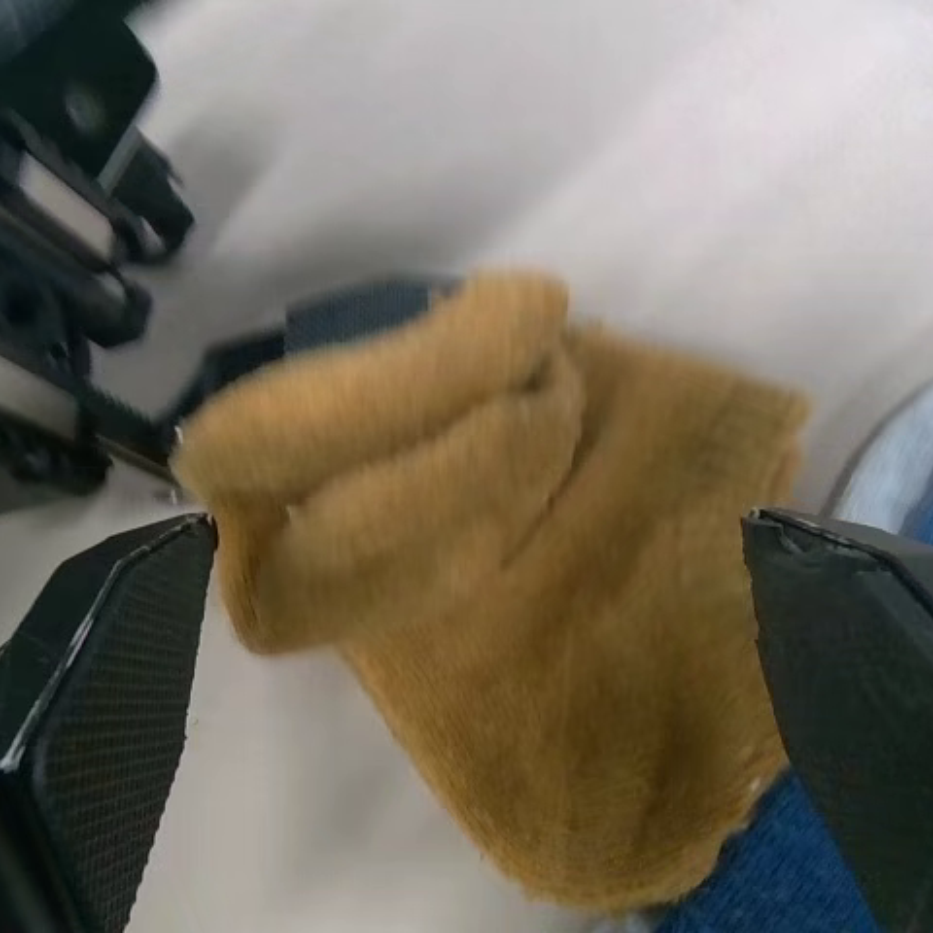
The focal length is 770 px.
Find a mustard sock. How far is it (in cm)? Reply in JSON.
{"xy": [551, 642], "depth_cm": 12.6}
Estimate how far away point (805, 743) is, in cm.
8.3
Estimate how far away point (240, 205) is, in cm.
24.1
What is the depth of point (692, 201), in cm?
19.4
